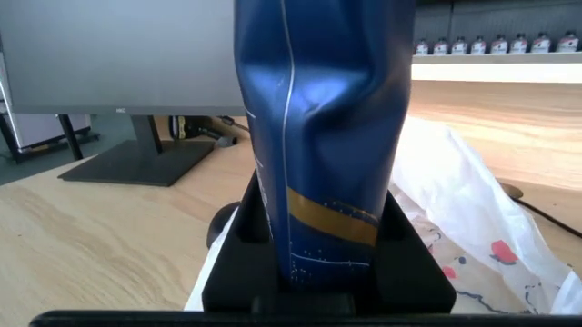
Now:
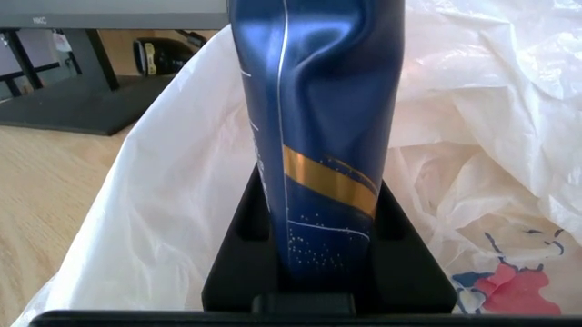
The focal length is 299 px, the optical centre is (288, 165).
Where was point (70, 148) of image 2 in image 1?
[143, 195]
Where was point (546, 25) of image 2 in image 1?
[406, 133]
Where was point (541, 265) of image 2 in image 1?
[428, 243]
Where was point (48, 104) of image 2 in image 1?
[113, 164]
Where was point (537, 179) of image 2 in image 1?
[420, 199]
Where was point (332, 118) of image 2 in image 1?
moved
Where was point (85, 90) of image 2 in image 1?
[137, 153]
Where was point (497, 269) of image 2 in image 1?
hidden
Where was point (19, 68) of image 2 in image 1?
[62, 134]
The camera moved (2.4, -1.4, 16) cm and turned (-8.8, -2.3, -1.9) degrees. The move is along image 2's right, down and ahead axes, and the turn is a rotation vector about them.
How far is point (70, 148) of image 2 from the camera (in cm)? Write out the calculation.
Match in image 1: (143, 195)
Lens distortion: small
With the camera's turn undone = (143, 195) rotated by (8.8, 2.3, 1.9) degrees = (158, 144)
Shift in x = 158 - 70 = 88 px
Pixels from centre = 158 - 288 = -130 px
Depth = (focal length * move right - pixels from centre * move ahead) / shift = (299 * 2.4 - (-130) * 16) / 88 = (717.6 - (-2080)) / 88 = 2797.6 / 88 = 31.8 cm
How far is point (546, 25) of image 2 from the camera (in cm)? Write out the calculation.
Match in image 1: (406, 133)
Lens distortion: small
With the camera's turn undone = (406, 133) rotated by (8.8, 2.3, 1.9) degrees = (426, 89)
Shift in x = 426 - 546 = -120 px
Pixels from centre = 426 - 288 = 138 px
Depth = (focal length * move right - pixels from centre * move ahead) / shift = (299 * 2.4 - 138 * 16) / (-120) = (717.6 - 2208) / (-120) = -1490.4 / (-120) = 12.4 cm
